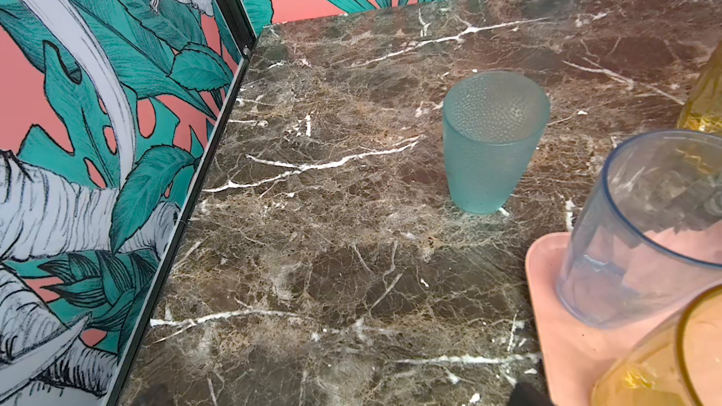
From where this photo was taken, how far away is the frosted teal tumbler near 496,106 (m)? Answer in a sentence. The range from the camera to the frosted teal tumbler near 496,106 is 0.28 m.
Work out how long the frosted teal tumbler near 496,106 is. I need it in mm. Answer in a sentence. The true length of the frosted teal tumbler near 496,106, not its pixel size, is 123 mm.
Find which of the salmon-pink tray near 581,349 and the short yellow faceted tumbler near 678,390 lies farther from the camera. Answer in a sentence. Depth comparison of the salmon-pink tray near 581,349 and the short yellow faceted tumbler near 678,390: the farther is the salmon-pink tray.
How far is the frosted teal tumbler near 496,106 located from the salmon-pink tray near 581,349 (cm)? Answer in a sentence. Taking depth into account, the frosted teal tumbler near 496,106 and the salmon-pink tray near 581,349 are 19 cm apart.
